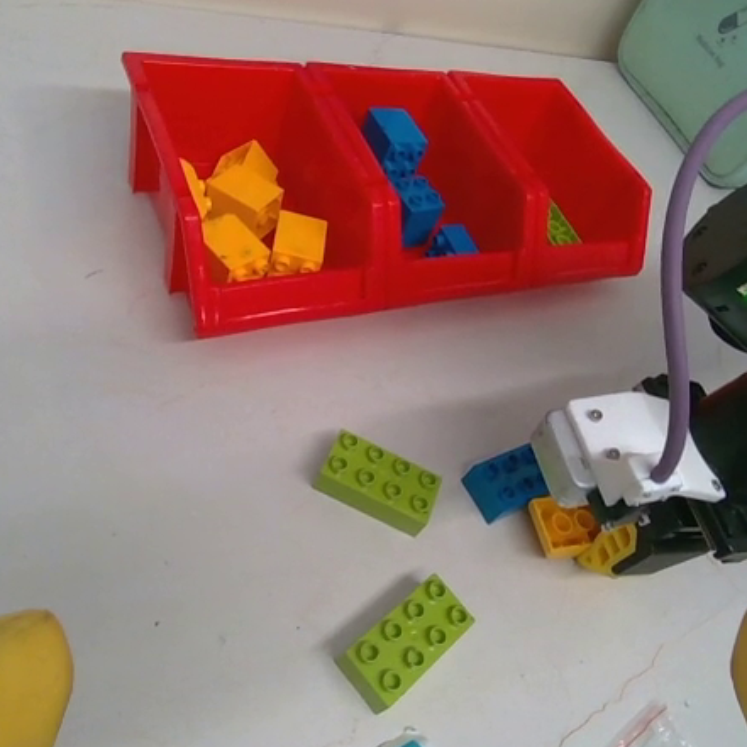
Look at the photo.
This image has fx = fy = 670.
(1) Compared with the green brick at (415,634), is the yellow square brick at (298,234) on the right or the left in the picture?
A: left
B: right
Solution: A
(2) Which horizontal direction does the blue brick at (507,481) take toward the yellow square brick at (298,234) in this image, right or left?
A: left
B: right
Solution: A
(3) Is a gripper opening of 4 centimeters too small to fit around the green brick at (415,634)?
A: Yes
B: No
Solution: B
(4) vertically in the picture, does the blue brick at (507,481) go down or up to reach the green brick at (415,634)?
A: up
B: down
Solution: B
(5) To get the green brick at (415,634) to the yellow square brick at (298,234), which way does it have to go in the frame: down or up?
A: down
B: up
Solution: B
